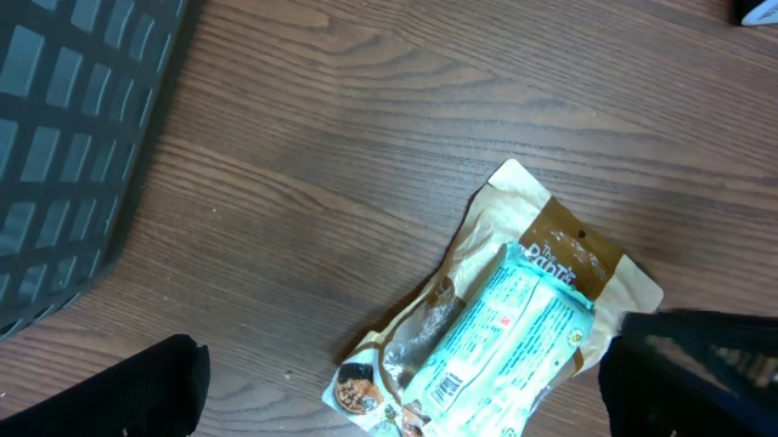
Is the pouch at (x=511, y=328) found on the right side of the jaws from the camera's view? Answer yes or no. Yes
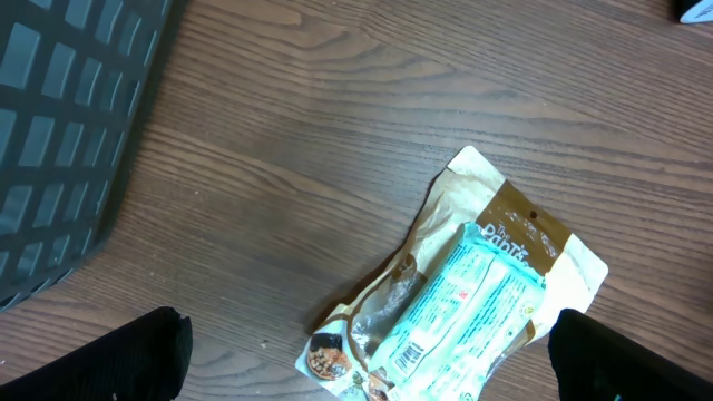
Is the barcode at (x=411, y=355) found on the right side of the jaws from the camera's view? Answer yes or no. Yes
